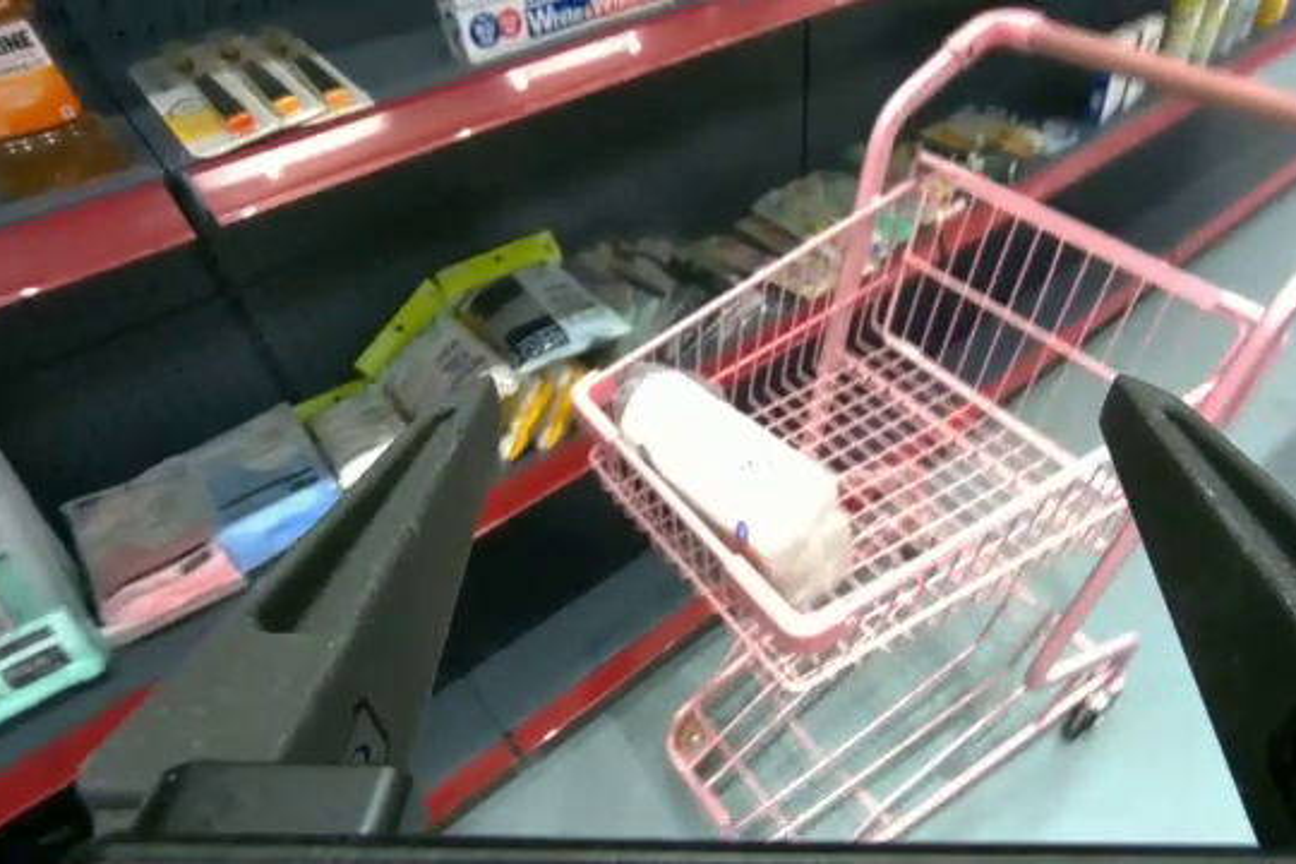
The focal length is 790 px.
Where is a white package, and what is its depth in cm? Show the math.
Pixel: (728, 481)
Endpoints: (702, 516), (778, 437)
Size in the image = sqrt((778 - 702)^2 + (516 - 437)^2) = 110 px
True size ≈ 7.8 cm
Depth = focal length * true size / size in the image = 790 * 7.8 / 110 = 56.0 cm
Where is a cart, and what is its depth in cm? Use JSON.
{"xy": [1174, 78], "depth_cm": 66.9}
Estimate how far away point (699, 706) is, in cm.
109.2
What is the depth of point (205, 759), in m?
0.07
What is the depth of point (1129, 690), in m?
1.26
